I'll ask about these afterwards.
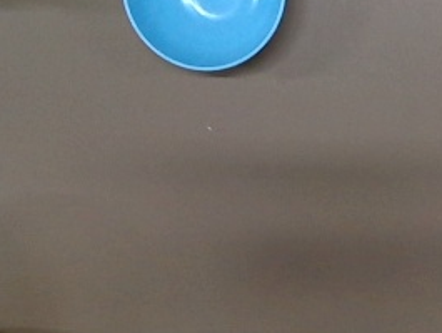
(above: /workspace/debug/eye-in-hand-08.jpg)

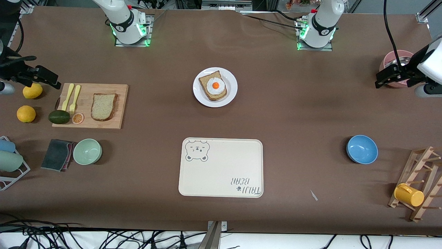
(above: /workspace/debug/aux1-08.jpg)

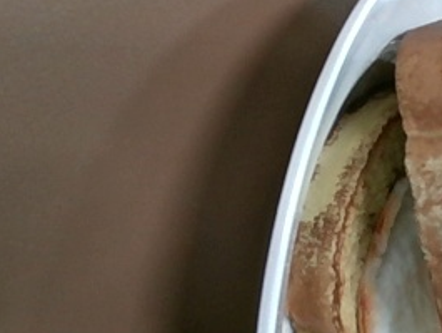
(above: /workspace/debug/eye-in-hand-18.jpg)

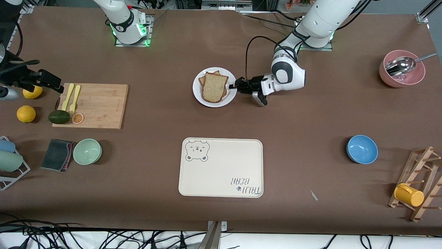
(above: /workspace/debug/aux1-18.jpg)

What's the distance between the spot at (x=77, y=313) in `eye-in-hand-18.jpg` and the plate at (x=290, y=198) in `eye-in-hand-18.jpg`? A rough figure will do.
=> 5 centimeters
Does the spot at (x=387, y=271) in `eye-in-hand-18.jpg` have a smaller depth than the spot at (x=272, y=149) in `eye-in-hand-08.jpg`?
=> yes
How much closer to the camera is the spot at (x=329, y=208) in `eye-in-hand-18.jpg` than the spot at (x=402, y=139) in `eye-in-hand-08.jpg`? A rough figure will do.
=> 40 centimeters
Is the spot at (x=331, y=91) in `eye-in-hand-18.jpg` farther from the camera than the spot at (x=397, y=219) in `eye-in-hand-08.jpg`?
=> no
